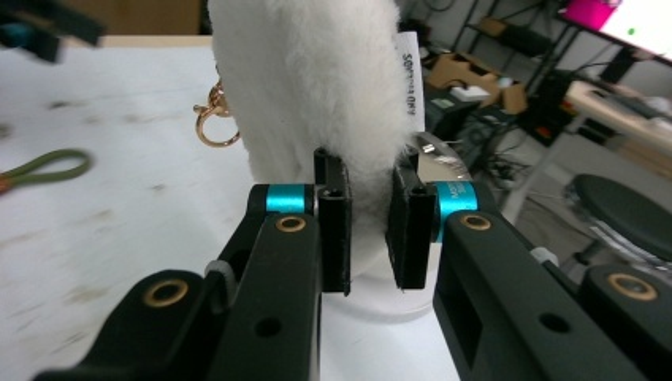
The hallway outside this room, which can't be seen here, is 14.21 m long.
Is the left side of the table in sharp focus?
No, it's blurry
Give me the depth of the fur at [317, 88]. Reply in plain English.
About 9.9 cm.
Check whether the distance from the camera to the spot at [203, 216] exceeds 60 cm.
no
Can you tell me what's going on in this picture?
A black gripper with teal bands grasps a fluffy white item above a white table, with a cluttered room and a dark round stool in the background.
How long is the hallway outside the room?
14.21 m
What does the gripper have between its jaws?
A fluffy white object
